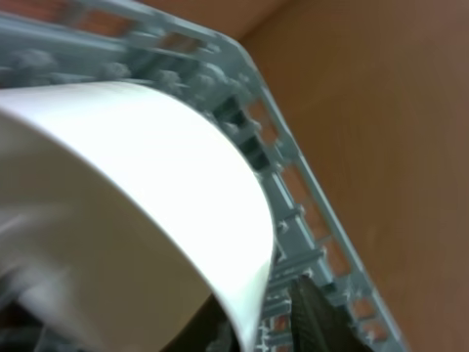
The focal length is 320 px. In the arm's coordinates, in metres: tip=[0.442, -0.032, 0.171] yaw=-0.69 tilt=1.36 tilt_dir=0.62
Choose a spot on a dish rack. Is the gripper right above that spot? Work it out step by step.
Dish rack: at (30, 44)
Going straight down, the gripper lands at: (119, 346)
Error right in the picture ≈ -0.110 m
Error up in the picture ≈ 0.175 m
Picture right, in the arm's axes = (cos(yaw), sin(yaw)) = (cos(-0.69), sin(-0.69)) = (0.771, -0.637)
Picture up, in the arm's axes = (-sin(yaw), cos(yaw)) = (0.637, 0.771)
Move = error right * picture right + error up * picture up = -0.110 * (0.771, -0.637) + 0.175 * (0.637, 0.771) = (0.027, 0.205) m
Goal = tip + move = (0.442, -0.032) + (0.027, 0.205) = (0.469, 0.173) m
Length of the move = sqrt(0.027^2 + 0.205^2) = 0.207 m
Lined up (within 0.02 m)? 0.207 >= 0.02, so no
